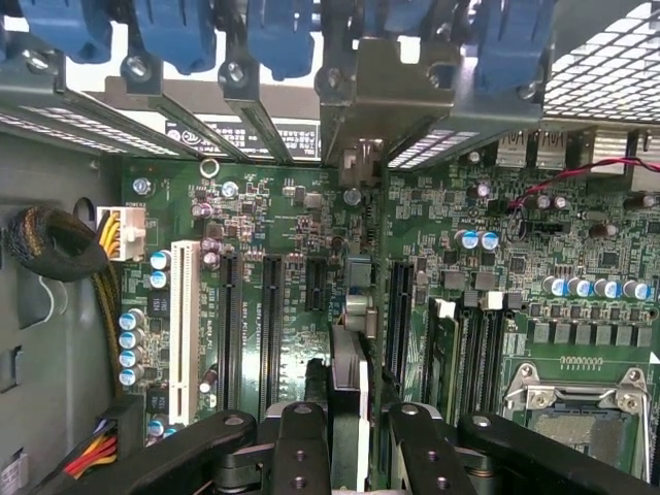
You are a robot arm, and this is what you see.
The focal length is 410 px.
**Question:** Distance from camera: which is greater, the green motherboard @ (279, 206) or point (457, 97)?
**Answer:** That's the green motherboard @ (279, 206).

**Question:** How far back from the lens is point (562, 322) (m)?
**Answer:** It's about 0.201 meters away.

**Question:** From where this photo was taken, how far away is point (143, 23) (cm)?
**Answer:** The depth is 7.0 centimeters.

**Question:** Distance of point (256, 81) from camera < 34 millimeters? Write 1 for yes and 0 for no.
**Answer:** 0

